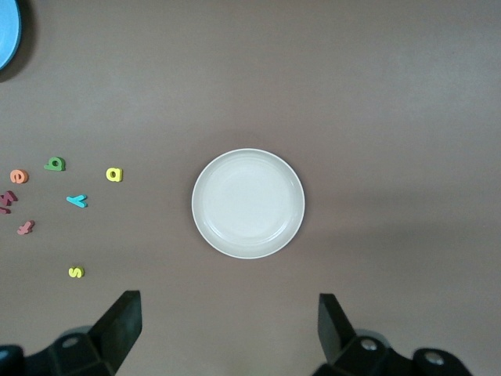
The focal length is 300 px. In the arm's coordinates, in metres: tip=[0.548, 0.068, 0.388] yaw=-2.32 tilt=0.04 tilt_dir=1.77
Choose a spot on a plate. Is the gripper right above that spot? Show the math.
Plate: pixel (247, 199)
Where the gripper would land: (250, 189)
Offset right in the image ≈ -0.004 m
Offset up in the image ≈ -0.018 m
Image right, in the arm's axes = (cos(yaw), sin(yaw)) = (cos(-2.32), sin(-2.32)) = (-0.681, -0.732)
Image up, in the arm's axes = (-sin(yaw), cos(yaw)) = (0.732, -0.681)
Move = offset right * image right + offset up * image up = -0.004 * (-0.681, -0.732) + (-0.018) * (0.732, -0.681) = (-0.010, 0.015) m
New position = tip + move = (0.548, 0.068) + (-0.010, 0.015) = (0.538, 0.083) m
Length of the move = sqrt((-0.010)^2 + 0.015^2) = 0.018 m
Lined up (within 0.02 m)? 0.018 < 0.02, so yes
